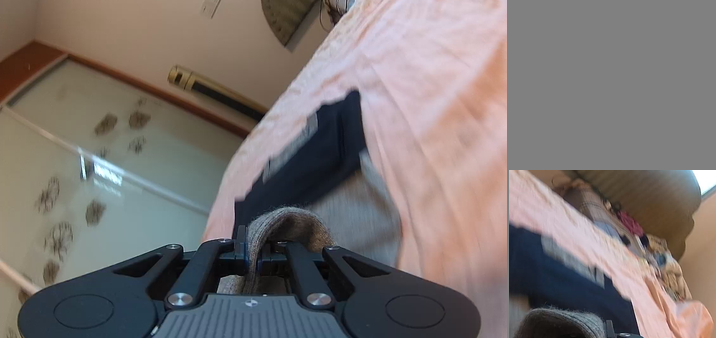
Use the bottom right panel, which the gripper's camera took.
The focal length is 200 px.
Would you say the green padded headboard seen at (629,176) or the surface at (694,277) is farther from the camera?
The surface at (694,277).
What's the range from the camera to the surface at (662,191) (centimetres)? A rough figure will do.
176 centimetres.
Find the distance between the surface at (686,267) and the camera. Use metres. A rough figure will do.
2.66 metres.
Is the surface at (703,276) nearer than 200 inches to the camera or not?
Yep.
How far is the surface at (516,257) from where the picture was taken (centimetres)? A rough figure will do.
29 centimetres.
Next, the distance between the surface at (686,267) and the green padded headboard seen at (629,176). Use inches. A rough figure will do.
63 inches.
